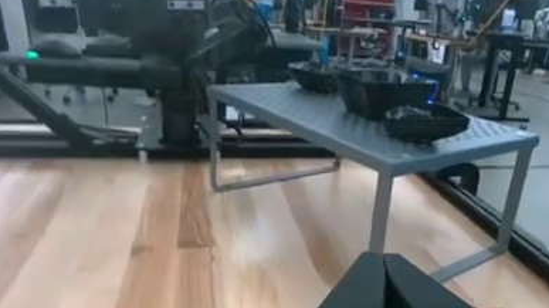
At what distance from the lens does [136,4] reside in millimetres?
537

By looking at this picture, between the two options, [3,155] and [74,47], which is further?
[74,47]

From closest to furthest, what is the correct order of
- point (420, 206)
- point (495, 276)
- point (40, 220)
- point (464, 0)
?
point (495, 276), point (40, 220), point (420, 206), point (464, 0)

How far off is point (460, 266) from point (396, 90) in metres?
0.19

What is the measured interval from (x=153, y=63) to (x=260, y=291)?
16.25 inches

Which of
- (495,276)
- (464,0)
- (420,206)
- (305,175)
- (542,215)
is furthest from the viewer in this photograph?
(464,0)

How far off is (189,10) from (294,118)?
0.22 metres

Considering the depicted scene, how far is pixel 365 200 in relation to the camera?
0.61m

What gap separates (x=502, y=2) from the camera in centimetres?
368.6

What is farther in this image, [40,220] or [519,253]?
[40,220]

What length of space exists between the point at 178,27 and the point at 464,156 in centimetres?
36.5

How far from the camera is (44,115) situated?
2.366ft

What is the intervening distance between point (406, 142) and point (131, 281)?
0.27m

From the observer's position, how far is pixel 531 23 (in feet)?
12.53

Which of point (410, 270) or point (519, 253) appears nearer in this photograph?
point (410, 270)

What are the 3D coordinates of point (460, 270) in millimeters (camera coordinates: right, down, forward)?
(188, 117, 438)

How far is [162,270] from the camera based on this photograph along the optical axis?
0.43m

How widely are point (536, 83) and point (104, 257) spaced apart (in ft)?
16.68

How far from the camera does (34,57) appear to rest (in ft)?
4.26

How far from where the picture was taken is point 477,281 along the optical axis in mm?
421

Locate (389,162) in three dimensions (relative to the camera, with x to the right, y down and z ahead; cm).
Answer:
(8.5, 0.6, 33.3)

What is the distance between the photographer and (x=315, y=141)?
40.6 centimetres

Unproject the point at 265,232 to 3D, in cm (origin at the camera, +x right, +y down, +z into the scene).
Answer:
(-0.8, 8.7, 51.2)
